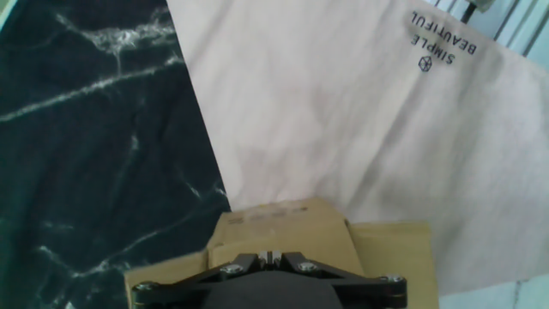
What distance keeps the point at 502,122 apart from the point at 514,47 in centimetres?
8.8

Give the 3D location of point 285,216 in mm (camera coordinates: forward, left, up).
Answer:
(350, -7, -60)

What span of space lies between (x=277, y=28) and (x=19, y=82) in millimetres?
280

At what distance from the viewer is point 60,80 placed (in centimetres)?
41.4

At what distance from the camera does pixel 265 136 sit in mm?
429

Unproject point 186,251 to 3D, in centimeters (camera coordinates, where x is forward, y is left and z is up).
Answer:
(42.7, 10.0, -11.1)

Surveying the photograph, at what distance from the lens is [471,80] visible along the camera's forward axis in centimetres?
44.2

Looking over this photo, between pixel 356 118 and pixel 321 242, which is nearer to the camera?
pixel 321 242

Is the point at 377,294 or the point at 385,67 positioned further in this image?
the point at 385,67

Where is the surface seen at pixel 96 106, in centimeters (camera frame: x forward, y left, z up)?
(41.7, 19.3, 4.8)

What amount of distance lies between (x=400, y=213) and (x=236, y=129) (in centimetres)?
20.8

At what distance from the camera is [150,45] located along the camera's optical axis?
1.376ft

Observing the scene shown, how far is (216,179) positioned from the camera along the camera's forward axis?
0.43 m

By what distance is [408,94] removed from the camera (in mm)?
438

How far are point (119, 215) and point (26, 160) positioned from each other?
11.3 cm

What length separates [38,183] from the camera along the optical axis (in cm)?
41.5

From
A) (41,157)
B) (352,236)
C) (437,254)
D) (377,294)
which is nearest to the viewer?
(377,294)

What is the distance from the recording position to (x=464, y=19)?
0.45 meters

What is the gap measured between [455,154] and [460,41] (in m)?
0.13

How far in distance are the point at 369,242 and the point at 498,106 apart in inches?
10.68

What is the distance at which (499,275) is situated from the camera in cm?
44.9

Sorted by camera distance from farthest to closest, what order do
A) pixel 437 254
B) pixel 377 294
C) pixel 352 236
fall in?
pixel 437 254 → pixel 352 236 → pixel 377 294

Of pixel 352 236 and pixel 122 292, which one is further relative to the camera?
pixel 122 292
